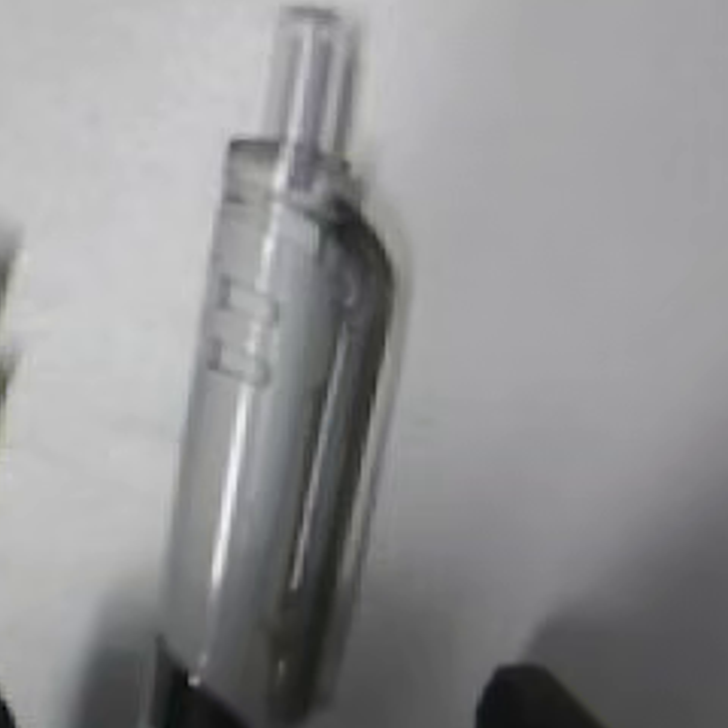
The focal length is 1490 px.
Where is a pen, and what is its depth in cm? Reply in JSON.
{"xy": [277, 447], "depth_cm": 11.6}
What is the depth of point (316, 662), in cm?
12.3
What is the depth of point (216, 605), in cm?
11.7
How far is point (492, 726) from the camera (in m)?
0.111
